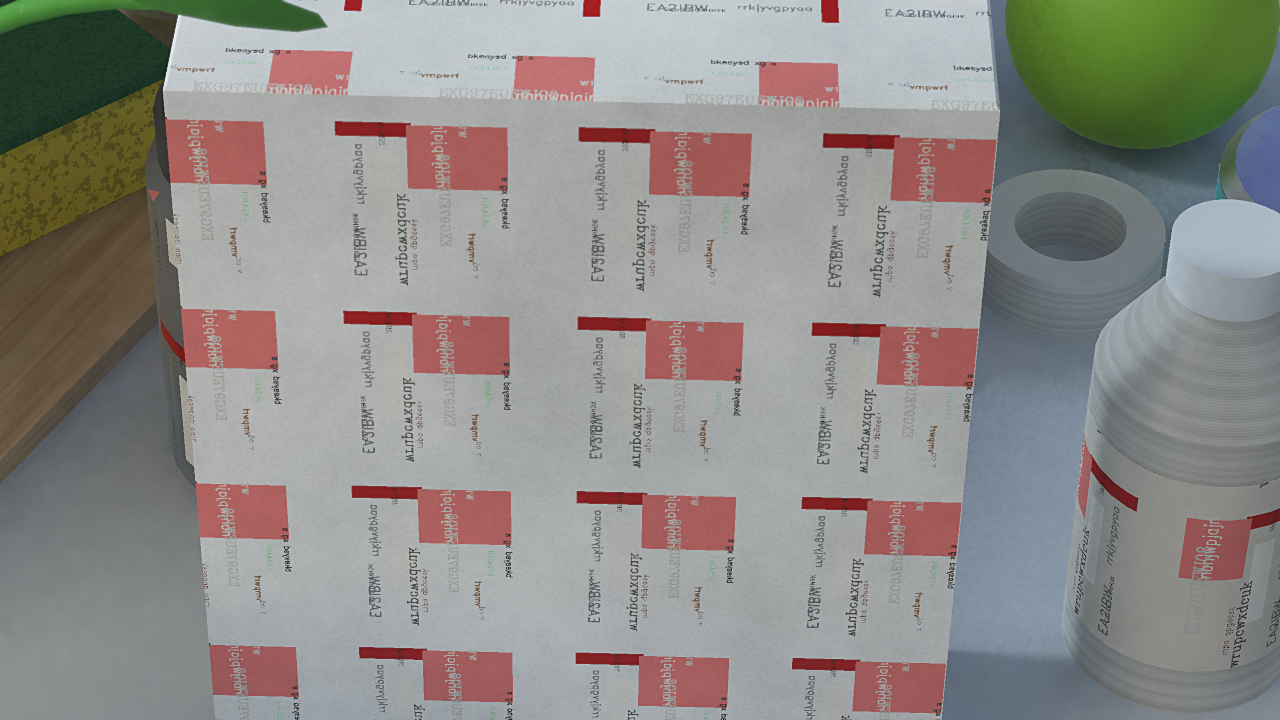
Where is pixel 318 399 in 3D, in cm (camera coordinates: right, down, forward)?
(-7.1, 0.9, 81.1)

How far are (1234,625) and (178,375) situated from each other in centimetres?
27.6

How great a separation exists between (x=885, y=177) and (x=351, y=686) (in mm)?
193

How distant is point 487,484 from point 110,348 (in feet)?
0.721

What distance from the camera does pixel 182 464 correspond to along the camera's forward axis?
974 millimetres

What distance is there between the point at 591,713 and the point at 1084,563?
13.4 centimetres

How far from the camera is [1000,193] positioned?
105.5 cm

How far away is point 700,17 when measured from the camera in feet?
2.559

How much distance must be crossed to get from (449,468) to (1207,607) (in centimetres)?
19.9

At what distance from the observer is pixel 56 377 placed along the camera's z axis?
1.003m

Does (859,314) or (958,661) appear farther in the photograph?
(958,661)

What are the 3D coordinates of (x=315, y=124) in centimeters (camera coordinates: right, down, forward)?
(-6.7, -4.9, 76.3)

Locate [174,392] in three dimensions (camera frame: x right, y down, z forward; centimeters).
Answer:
(-12.1, 0.8, 95.9)

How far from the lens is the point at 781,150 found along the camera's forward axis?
0.765 m

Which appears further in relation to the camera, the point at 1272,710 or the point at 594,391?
the point at 1272,710

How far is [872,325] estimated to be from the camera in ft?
2.606

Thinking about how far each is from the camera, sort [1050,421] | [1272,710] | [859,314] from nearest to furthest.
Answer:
[859,314] < [1272,710] < [1050,421]

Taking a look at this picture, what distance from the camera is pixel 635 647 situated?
85.8 centimetres

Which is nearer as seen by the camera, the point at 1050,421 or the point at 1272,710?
the point at 1272,710

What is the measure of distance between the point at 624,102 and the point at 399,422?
10.1 centimetres

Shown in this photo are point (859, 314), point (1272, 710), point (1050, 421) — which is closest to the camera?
point (859, 314)

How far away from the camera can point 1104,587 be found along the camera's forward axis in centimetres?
91.0

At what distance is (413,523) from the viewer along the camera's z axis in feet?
2.737
